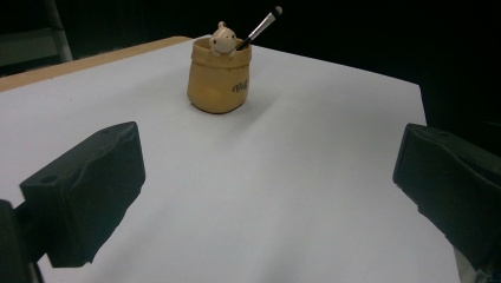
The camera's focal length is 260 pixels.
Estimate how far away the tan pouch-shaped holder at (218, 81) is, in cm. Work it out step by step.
True span ≈ 7.4 cm
Edges: (189, 73), (248, 79)
Span in pixels = √((248 − 189)² + (79 − 73)²) = 59 px
Distance from the camera = focal length × true span / span in pixels = 260 × 7.4 / 59 = 32.6 cm
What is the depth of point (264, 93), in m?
0.398
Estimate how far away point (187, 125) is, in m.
0.301
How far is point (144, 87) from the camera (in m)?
0.372
